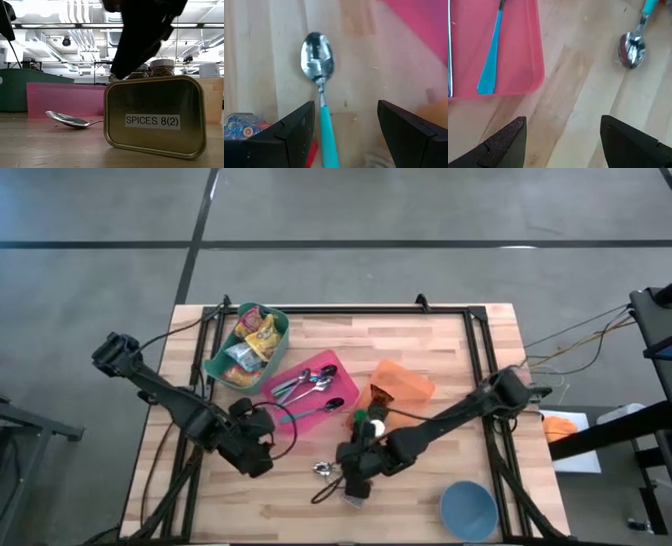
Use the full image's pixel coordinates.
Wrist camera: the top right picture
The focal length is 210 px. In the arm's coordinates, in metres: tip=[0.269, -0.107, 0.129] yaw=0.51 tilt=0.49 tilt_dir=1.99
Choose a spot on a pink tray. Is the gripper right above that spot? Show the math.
Pink tray: pixel (524, 66)
Spot straight below the gripper: (548, 120)
Error right in the image ≈ -0.030 m
Error up in the image ≈ 0.066 m
Image right, in the arm's axes = (cos(yaw), sin(yaw)) = (cos(0.51), sin(0.51)) = (0.873, 0.488)
Image up, in the arm's axes = (-sin(yaw), cos(yaw)) = (-0.488, 0.873)
Move = error right × image right + error up × image up = -0.030 × (0.873, 0.488) + 0.066 × (-0.488, 0.873) = (-0.058, 0.043) m
Target = tip + move = (0.269, -0.107) + (-0.058, 0.043) = (0.211, -0.064) m
Length of the move = √((-0.058)² + 0.043²) = 0.072 m
Lined up (within 0.02 m)? 0.072 ≥ 0.02, so no
